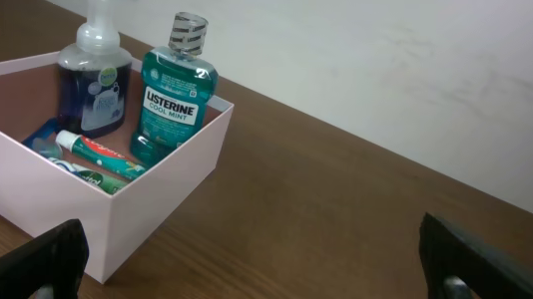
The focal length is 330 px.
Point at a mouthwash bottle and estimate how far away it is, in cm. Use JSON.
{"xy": [179, 75], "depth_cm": 31.0}
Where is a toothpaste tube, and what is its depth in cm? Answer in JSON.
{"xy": [79, 145], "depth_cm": 34.5}
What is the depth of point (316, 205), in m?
0.400
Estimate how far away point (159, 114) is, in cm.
33.5
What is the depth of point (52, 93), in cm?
36.5
